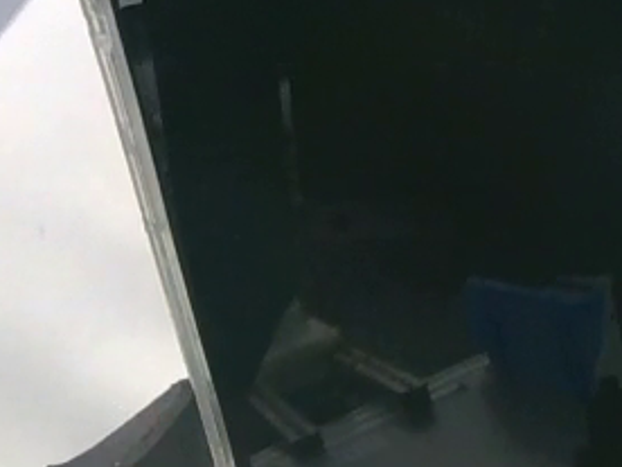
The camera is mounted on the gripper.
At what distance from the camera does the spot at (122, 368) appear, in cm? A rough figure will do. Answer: 55
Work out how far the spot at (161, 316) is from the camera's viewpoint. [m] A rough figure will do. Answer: 0.56
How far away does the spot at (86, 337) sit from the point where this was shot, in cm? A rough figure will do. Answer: 57
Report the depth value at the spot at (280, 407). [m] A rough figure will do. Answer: 0.14
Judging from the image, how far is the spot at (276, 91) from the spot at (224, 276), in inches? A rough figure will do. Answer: 1
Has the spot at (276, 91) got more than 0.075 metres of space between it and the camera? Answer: yes
